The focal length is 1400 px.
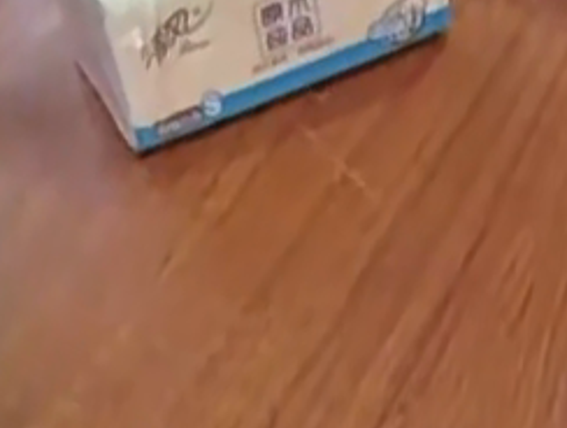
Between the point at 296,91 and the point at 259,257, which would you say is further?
the point at 296,91

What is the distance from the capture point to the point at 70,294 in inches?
18.47

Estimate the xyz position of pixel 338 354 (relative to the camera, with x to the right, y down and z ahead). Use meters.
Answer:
(0.017, 0.043, 0.438)

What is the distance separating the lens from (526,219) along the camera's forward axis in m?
0.467

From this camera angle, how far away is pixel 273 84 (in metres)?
0.520

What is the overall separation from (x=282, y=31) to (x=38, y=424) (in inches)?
6.56

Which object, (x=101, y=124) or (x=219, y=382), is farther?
(x=101, y=124)

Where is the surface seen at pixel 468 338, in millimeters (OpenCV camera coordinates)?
(56, 38, 433)

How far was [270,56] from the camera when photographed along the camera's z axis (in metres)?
0.512

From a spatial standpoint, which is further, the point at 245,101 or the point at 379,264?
the point at 245,101

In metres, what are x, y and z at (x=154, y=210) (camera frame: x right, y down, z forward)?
(-0.046, -0.001, 0.497)

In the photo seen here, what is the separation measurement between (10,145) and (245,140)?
3.68 inches

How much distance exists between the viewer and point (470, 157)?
49.6 centimetres

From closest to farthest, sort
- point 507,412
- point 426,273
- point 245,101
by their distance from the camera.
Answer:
1. point 507,412
2. point 426,273
3. point 245,101

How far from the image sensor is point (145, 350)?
1.468 feet

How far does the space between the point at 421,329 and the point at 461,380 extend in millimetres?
24

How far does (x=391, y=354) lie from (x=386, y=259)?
0.142ft

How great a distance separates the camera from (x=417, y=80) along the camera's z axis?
0.529m

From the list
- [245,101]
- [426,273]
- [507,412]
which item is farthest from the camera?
[245,101]

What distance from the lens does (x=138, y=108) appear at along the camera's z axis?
50.1cm

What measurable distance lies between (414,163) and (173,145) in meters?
0.090

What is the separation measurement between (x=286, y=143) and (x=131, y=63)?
0.066m

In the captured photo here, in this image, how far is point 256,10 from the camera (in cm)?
49.8
